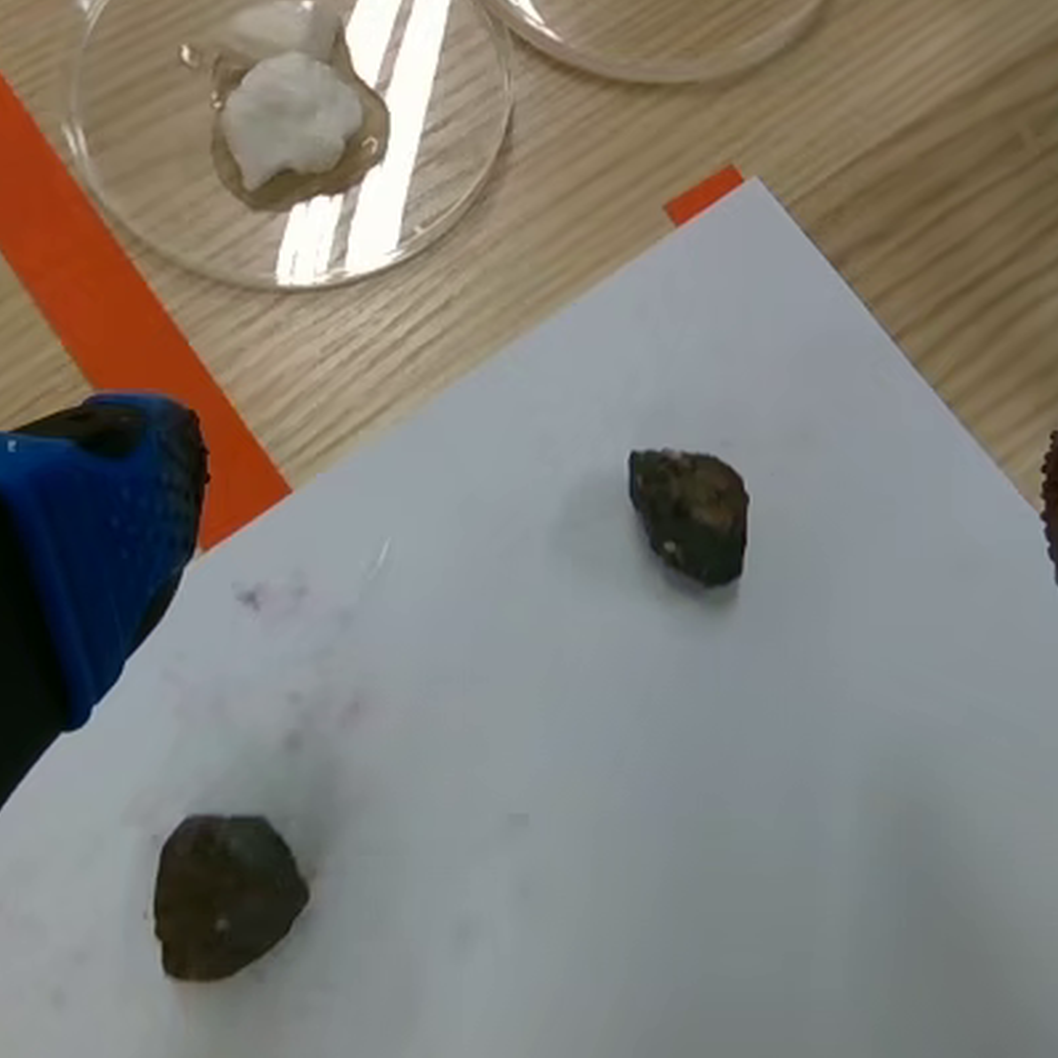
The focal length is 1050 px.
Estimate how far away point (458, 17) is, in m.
0.229
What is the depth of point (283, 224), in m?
0.213
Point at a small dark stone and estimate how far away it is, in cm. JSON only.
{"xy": [229, 897], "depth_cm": 16.5}
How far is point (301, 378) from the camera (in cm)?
20.6
